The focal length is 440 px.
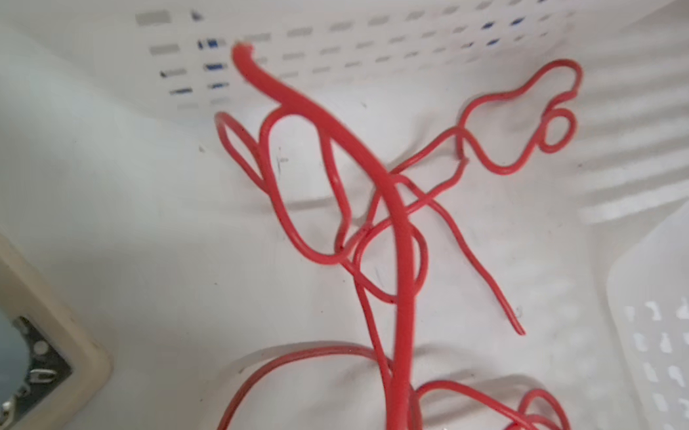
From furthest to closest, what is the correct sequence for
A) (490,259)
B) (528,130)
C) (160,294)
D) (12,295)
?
(528,130) > (490,259) > (160,294) > (12,295)

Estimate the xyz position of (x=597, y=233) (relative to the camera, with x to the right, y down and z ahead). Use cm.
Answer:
(10.9, 0.8, 18.4)

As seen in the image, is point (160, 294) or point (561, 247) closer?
point (160, 294)

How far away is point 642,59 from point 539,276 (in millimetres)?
118

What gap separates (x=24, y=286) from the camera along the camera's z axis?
134 mm

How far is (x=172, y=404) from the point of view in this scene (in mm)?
140

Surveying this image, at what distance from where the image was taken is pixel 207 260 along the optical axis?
0.512ft

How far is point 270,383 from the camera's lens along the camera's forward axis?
147mm

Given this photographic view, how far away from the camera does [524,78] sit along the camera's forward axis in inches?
7.84

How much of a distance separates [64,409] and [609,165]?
0.225 metres

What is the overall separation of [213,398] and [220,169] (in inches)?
2.99

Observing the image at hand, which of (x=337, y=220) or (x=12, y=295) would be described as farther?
(x=337, y=220)

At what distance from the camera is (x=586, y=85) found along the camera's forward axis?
0.673ft

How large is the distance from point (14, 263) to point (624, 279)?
0.204 metres

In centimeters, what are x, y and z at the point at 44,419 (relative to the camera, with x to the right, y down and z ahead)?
(-8.8, 5.7, 12.7)

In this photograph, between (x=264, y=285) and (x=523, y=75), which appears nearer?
(x=264, y=285)

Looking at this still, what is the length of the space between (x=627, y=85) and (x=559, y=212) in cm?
7.3

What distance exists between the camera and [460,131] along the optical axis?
0.186m

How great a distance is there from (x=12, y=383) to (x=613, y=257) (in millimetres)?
207

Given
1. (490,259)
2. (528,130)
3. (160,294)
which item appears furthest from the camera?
(528,130)

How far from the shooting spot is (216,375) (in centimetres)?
14.5

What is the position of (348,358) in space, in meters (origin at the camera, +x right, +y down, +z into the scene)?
(0.002, 0.049, 0.154)

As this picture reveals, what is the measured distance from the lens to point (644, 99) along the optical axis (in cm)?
20.8
